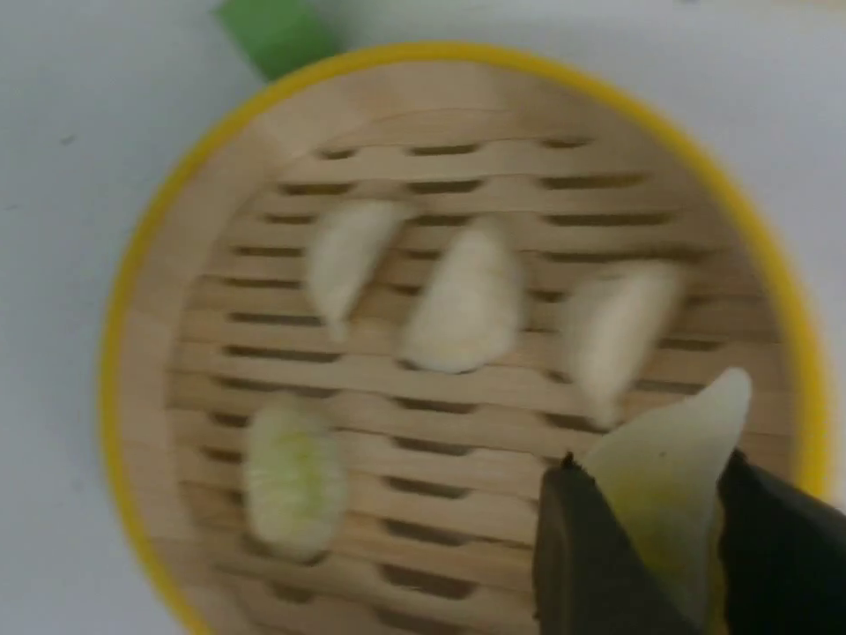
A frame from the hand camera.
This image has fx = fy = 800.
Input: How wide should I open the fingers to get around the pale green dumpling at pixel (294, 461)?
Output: 1.4 in
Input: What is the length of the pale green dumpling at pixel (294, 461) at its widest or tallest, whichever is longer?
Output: 2.3 in
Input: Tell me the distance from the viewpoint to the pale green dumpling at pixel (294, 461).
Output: 11.0 in
